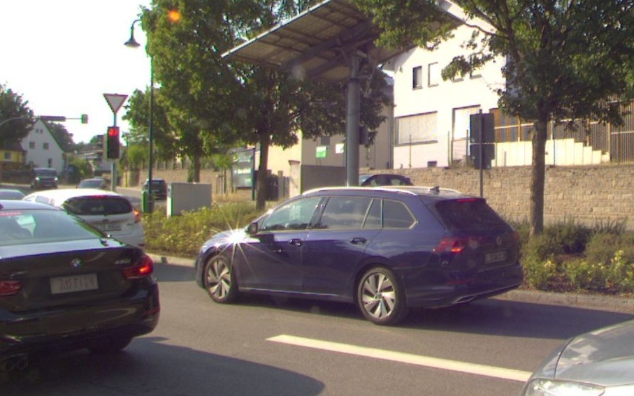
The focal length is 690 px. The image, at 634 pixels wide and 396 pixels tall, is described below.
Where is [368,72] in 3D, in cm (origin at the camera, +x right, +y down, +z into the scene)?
(131, -308, 1745)

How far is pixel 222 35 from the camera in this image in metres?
18.1

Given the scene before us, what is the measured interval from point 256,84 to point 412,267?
48.6ft

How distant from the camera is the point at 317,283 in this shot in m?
8.06

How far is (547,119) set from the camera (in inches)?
441

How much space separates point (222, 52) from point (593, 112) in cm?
1001

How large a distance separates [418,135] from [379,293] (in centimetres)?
3567

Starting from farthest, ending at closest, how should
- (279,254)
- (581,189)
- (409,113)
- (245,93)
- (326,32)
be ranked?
(409,113) → (581,189) → (245,93) → (326,32) → (279,254)

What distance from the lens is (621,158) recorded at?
2637 centimetres

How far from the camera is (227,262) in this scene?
30.2ft

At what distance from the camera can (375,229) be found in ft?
25.1

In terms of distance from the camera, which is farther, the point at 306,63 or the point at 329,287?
the point at 306,63

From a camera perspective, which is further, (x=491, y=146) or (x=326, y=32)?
(x=326, y=32)

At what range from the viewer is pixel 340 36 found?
48.9ft

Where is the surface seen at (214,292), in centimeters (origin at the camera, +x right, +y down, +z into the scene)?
(-129, 118, 941)

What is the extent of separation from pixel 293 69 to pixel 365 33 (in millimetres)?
2149

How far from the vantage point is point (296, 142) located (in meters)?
20.2

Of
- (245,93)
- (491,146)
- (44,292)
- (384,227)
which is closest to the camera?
(44,292)

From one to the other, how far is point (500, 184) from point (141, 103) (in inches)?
625

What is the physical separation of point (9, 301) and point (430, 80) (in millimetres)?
37896

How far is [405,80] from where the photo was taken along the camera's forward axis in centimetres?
4329

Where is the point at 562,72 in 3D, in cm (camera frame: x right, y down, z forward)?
(368, -182, 986)

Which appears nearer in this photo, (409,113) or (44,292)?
(44,292)
